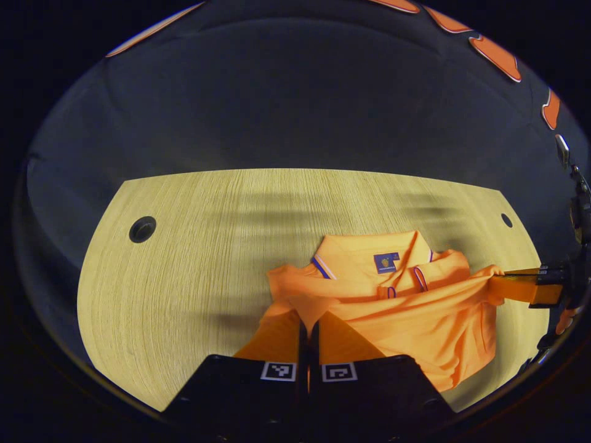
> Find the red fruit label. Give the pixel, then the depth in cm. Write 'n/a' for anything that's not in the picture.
n/a
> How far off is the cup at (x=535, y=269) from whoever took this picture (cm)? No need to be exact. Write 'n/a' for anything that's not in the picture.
n/a
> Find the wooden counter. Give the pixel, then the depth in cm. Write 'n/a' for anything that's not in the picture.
(x=179, y=258), 24 cm
